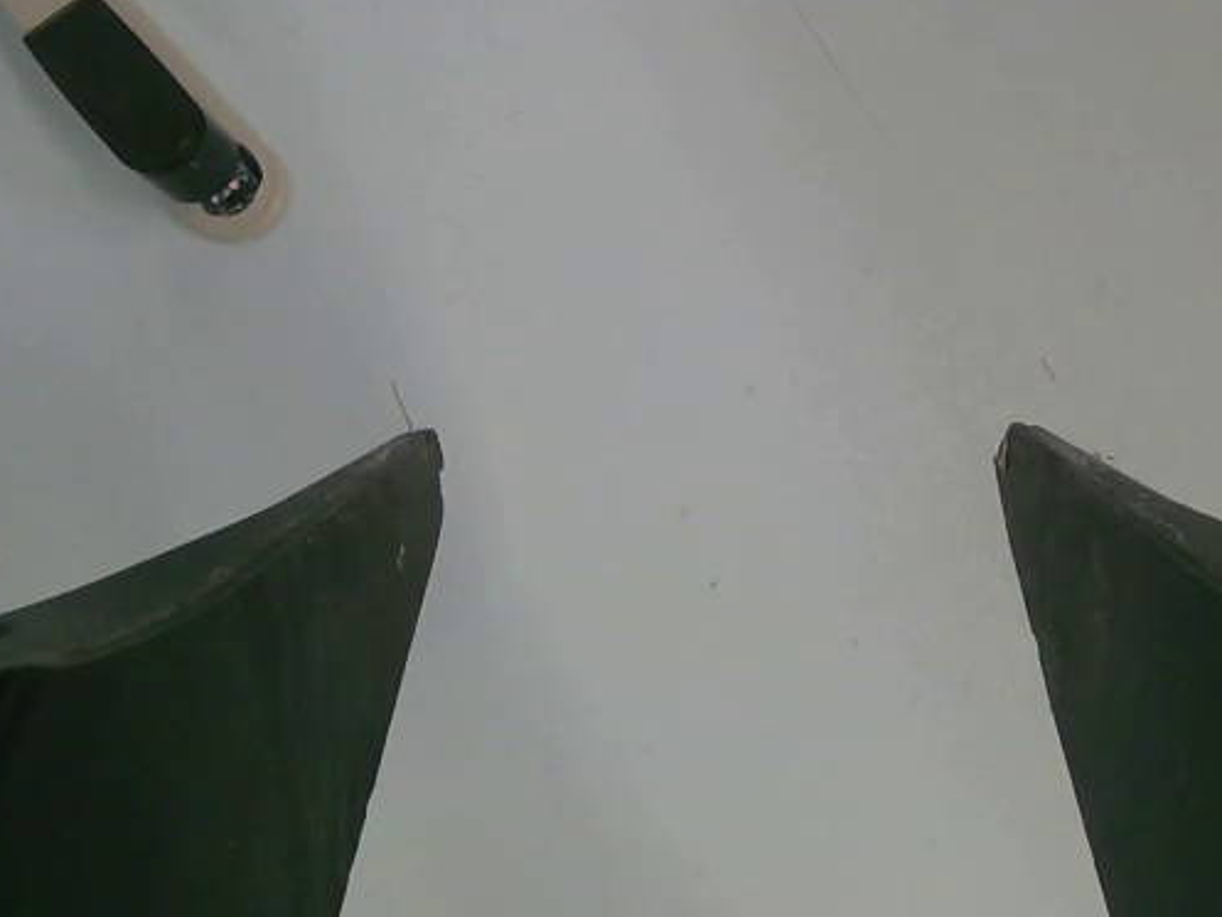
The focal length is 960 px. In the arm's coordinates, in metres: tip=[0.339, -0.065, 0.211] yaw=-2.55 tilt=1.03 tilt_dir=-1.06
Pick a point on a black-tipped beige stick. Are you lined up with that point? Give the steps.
Black-tipped beige stick: pixel (116, 67)
Going straight down, the gripper lands at: (653, 463)
Gap right in the picture ≈ -0.162 m
Gap up in the picture ≈ 0.116 m
Picture right, in the arm's axes = (cos(yaw), sin(yaw)) = (cos(-2.55), sin(-2.55)) = (-0.830, -0.558)
Picture up, in the arm's axes = (-sin(yaw), cos(yaw)) = (0.558, -0.830)
Move = gap right * picture right + gap up * picture up = -0.162 * (-0.830, -0.558) + 0.116 * (0.558, -0.830) = (0.199, -0.006) m
New position = tip + move = (0.339, -0.065) + (0.199, -0.006) = (0.538, -0.071) m
Length of the move = sqrt(0.199^2 + (-0.006)^2) = 0.199 m
Lined up (within 0.02 m)? 0.199 >= 0.02, so no
